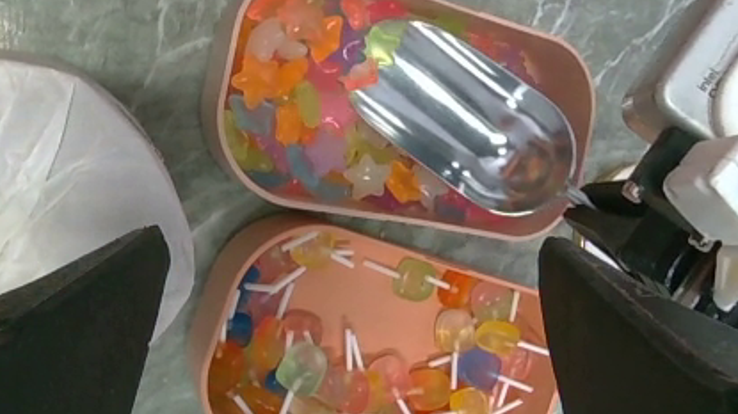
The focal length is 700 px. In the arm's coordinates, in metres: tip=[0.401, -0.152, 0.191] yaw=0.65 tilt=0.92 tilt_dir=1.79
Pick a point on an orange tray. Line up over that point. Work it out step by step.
Orange tray: pixel (345, 295)
Where the gripper would land: (172, 180)
Offset right in the picture ≈ 0.082 m
Offset up in the picture ≈ -0.060 m
Picture right, in the arm's axes = (cos(yaw), sin(yaw)) = (cos(0.65), sin(0.65)) = (0.796, 0.605)
Picture up, in the arm's axes = (-sin(yaw), cos(yaw)) = (-0.605, 0.796)
Move = offset right × picture right + offset up × picture up = 0.082 × (0.796, 0.605) + (-0.060) × (-0.605, 0.796) = (0.102, 0.002) m
Goal = tip + move = (0.401, -0.152) + (0.102, 0.002) = (0.503, -0.150) m
Distance to move = √(0.102² + 0.002²) = 0.102 m
Lined up before the move (within 0.02 m)? 0.102 ≥ 0.02, so no
